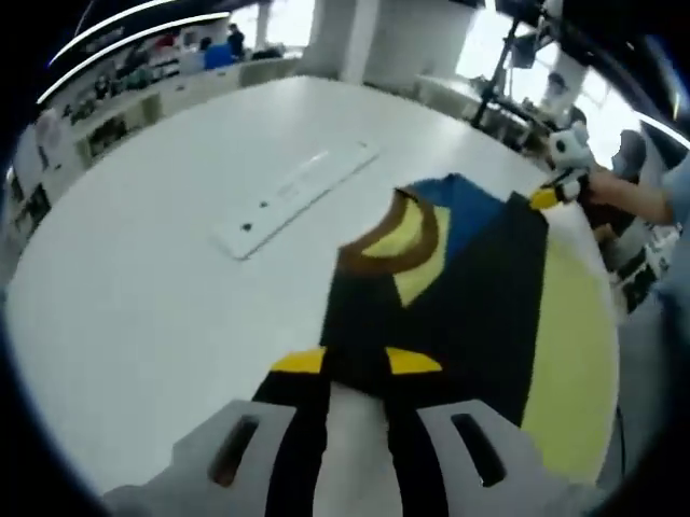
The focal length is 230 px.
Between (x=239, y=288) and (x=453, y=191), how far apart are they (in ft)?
0.94

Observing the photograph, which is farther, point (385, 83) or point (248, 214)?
point (385, 83)

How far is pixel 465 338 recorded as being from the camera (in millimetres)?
161

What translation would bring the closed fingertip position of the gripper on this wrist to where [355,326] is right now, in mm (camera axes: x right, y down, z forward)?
(3, 2, 35)

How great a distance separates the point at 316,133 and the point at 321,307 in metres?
0.32

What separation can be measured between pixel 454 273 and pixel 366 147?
249 millimetres

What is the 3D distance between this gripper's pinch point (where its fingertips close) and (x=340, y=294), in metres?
0.05

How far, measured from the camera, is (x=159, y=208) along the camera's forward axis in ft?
0.67

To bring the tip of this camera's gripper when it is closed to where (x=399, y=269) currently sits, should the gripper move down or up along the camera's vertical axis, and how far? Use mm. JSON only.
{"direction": "up", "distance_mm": 36}

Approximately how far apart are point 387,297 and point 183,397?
178mm

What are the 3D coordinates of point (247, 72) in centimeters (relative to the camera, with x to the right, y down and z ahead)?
(-104.1, -176.6, 152.9)

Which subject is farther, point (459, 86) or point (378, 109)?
point (459, 86)

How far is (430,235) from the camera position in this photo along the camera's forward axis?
229mm

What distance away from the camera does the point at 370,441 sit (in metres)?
0.11

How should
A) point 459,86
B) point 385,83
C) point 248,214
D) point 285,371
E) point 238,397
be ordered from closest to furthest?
point 285,371
point 238,397
point 248,214
point 459,86
point 385,83

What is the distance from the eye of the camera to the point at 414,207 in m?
0.25

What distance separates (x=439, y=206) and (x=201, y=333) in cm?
27.9

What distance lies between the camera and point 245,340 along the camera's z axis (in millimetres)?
143

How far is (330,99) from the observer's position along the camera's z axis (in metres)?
0.52

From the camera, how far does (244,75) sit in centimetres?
153.3

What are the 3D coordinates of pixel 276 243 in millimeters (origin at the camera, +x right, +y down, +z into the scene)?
(-70, -9, 200)

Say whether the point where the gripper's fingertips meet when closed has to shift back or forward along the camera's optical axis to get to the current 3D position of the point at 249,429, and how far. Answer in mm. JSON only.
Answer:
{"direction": "back", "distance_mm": 75}

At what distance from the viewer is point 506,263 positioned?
217mm

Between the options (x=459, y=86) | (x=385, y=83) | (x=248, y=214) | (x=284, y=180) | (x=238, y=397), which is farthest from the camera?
(x=385, y=83)

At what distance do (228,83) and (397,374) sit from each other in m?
2.33

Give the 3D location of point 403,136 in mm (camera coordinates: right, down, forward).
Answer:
(98, -231, 403)

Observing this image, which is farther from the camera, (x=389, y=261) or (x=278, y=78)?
(x=278, y=78)
